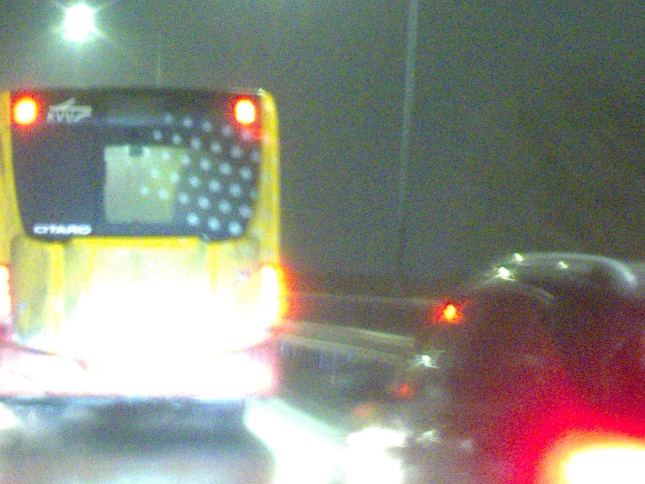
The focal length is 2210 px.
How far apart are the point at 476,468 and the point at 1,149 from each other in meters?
11.8

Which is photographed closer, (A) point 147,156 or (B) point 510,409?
(B) point 510,409

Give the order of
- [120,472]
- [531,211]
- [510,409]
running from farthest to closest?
1. [531,211]
2. [120,472]
3. [510,409]

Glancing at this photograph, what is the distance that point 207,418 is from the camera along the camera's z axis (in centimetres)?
1843

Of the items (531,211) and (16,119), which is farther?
(531,211)

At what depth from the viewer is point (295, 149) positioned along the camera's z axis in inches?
733

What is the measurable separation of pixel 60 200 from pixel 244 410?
91.8 inches

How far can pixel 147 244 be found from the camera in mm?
18432

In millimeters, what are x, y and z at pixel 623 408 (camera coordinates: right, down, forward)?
(724, 399, 5348)

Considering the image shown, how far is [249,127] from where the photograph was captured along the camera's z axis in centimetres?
1858

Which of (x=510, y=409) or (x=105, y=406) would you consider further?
(x=105, y=406)

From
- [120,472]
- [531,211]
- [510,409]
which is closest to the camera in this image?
[510,409]

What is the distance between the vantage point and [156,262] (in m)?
18.4

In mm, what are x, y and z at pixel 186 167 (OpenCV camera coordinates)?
(-1140, -615, 18491)

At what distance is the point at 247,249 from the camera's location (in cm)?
1855

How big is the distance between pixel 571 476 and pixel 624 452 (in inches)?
13.8

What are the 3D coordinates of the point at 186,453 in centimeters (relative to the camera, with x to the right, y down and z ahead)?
(-113, 176, 1840)

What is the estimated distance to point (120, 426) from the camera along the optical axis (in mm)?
17940

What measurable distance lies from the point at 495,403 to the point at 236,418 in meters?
11.6

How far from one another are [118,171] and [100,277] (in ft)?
2.94

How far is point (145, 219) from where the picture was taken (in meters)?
18.4

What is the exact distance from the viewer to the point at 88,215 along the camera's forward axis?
18332 mm

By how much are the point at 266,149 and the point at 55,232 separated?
6.24 feet
